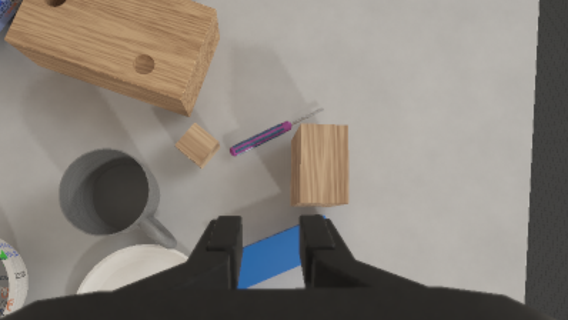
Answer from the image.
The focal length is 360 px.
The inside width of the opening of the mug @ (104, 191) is 3 inches.
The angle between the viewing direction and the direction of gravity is 12 degrees.
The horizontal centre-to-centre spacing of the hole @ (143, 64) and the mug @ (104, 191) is 5 inches.
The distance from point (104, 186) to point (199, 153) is 4 inches.
